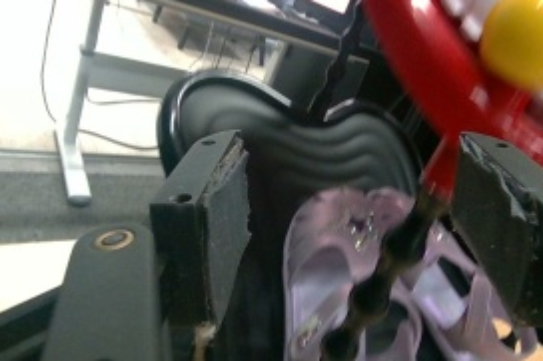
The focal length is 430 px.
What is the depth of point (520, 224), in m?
0.079
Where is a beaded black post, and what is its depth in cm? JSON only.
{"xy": [404, 240], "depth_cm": 15.4}
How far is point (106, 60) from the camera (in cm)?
154.8
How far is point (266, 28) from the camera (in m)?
1.106
